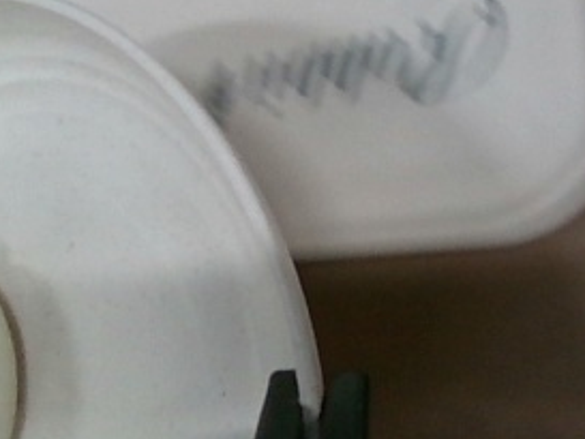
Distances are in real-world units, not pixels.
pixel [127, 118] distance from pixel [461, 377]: 9.8 centimeters
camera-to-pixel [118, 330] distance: 20.2 centimeters
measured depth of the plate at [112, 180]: 19.8 centimeters
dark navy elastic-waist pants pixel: not in frame
